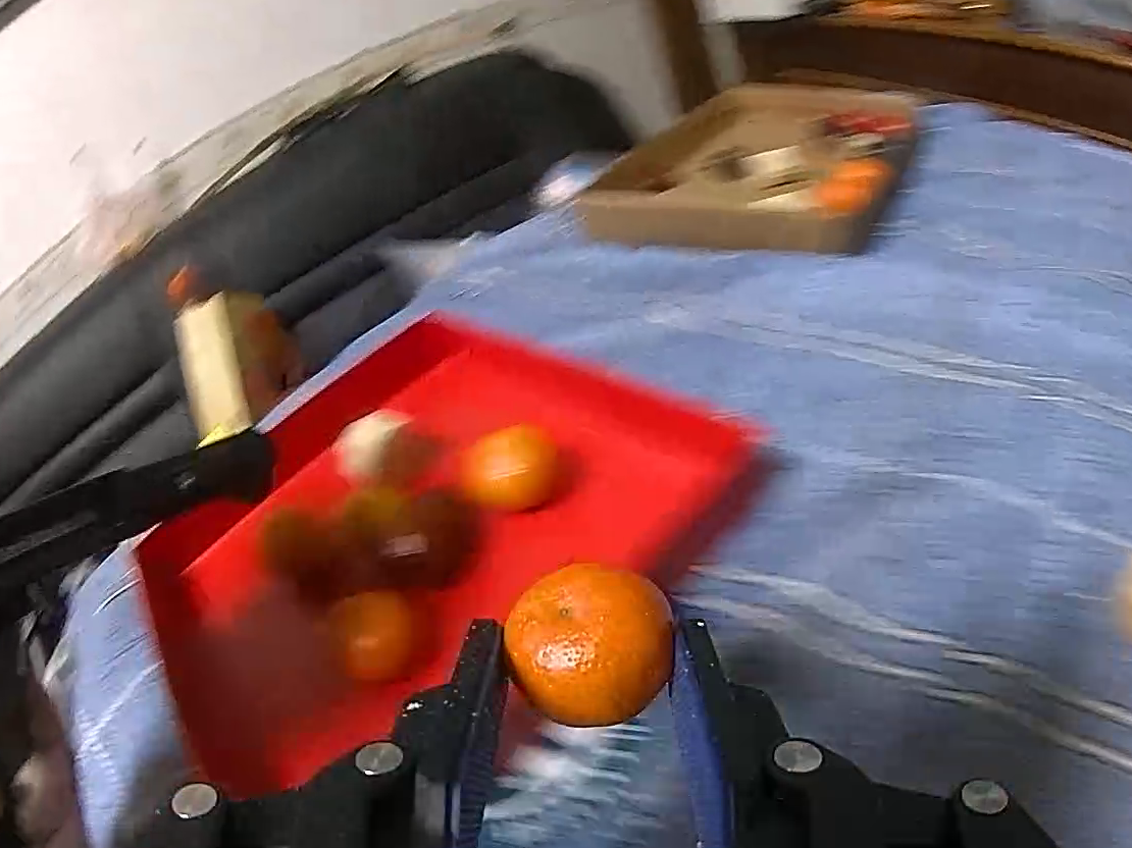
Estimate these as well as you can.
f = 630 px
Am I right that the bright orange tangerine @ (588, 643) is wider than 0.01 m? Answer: Yes.
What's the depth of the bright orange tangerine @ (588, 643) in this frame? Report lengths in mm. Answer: Somewhere near 107 mm.
